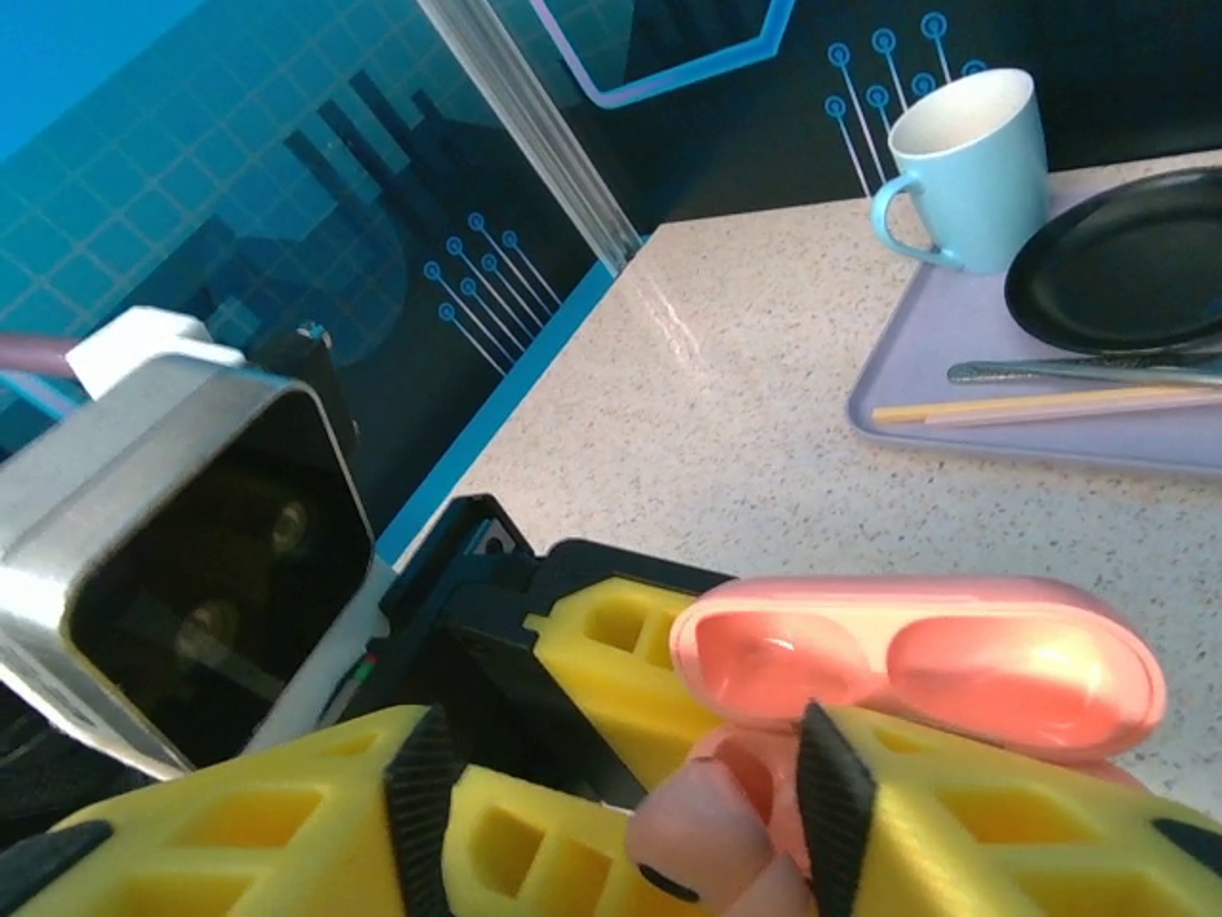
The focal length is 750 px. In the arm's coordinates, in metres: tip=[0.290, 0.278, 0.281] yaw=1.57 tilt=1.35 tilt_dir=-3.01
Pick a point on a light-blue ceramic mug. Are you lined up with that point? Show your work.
Light-blue ceramic mug: at (969, 153)
Spot straight below the gripper: (667, 779)
Error right in the image: about 0.142 m
Error up in the image: about 0.393 m
Image right, in the arm's axes = (cos(yaw), sin(yaw)) = (cos(1.57), sin(1.57)) = (0.001, 1.000)
Image up, in the arm's axes = (-sin(yaw), cos(yaw)) = (-1.000, 0.001)
Move = error right * image right + error up * image up = 0.142 * (0.001, 1.000) + 0.393 * (-1.000, 0.001) = (-0.393, 0.142) m
Target = tip + move = (0.290, 0.278) + (-0.393, 0.142) = (-0.103, 0.420) m
Length of the move = sqrt((-0.393)^2 + 0.142^2) = 0.418 m
Lined up (within 0.02 m)? 0.418 >= 0.02, so no
